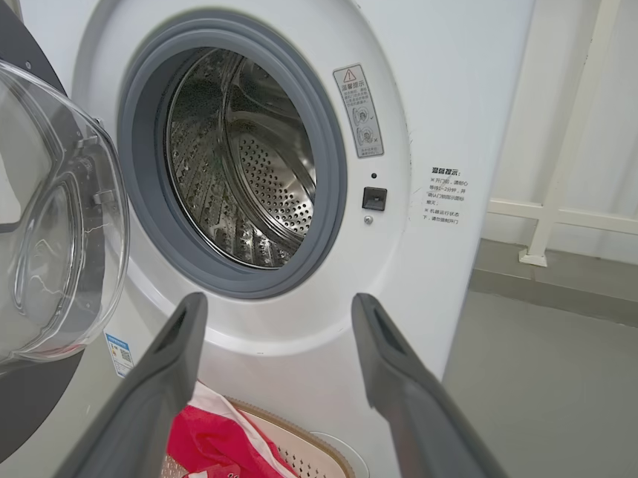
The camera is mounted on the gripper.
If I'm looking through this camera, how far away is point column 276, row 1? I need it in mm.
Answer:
Maybe 359 millimeters.
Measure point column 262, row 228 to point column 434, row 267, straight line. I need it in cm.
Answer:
About 57.3 centimeters, straight-line.
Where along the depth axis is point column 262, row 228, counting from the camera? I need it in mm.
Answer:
The camera is 878 millimeters from point column 262, row 228.
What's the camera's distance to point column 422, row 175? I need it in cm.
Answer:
34.1 centimeters from the camera.
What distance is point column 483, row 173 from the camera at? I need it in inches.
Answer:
Around 12.7 inches.
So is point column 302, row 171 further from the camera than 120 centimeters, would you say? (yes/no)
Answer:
No.
